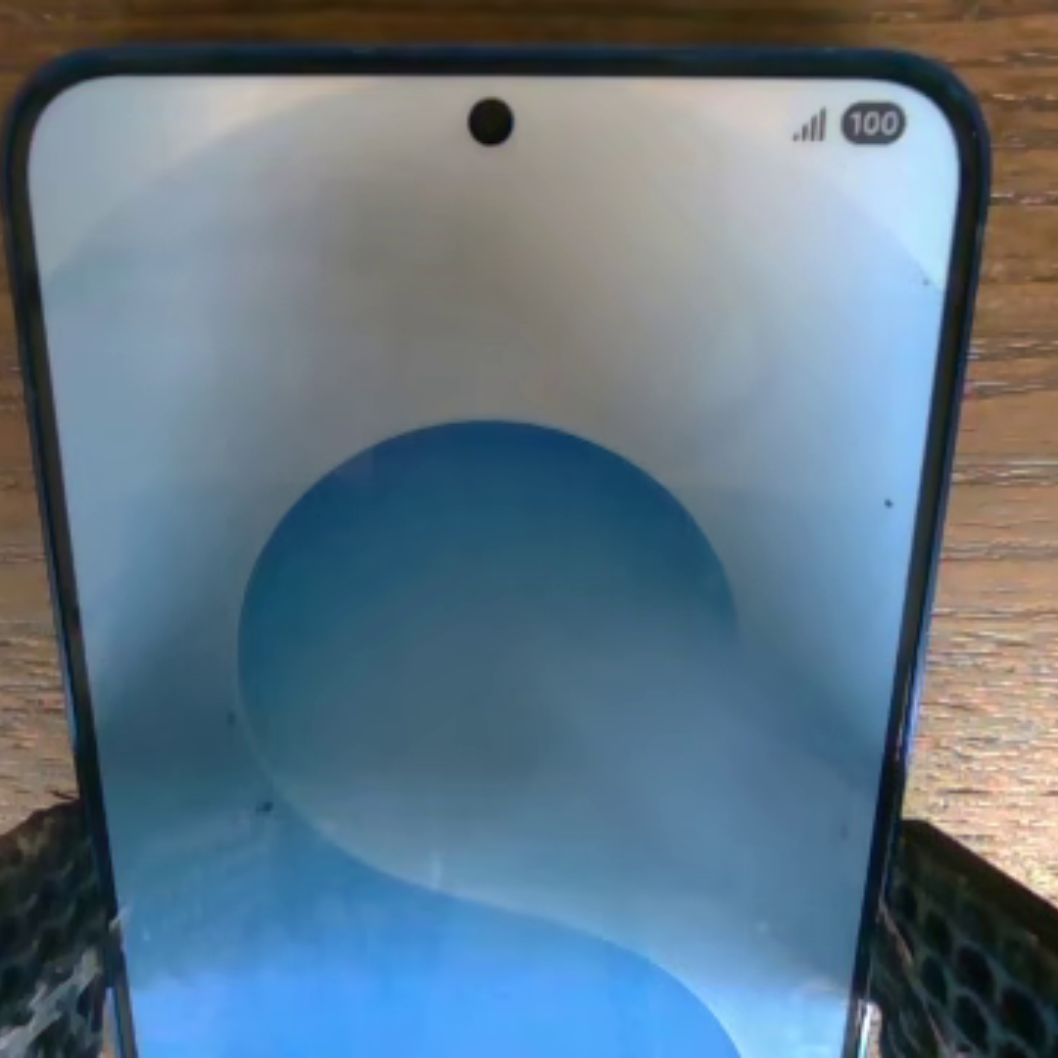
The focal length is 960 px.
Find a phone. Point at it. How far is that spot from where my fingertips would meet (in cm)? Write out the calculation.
Where the fingertips would meet: at (501, 868), depth ≈ 9.5 cm
Phone: at (498, 318), depth ≈ 7.7 cm
Ahead = object depth - fingertip depth = 7.7 - 9.5 = -1.8 cm
Right of the fingertips ≈ 0.0 cm
Down from the fingertips ≈ -5.1 cm
Total distance = sqrt(ahead^2 + right^2 + down^2) = sqrt((-1.8)^2 + 0.0^2 + (-5.1)^2) = 5.4 cm
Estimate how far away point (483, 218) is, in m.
0.075
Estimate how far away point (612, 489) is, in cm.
8.0
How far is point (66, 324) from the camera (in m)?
0.076
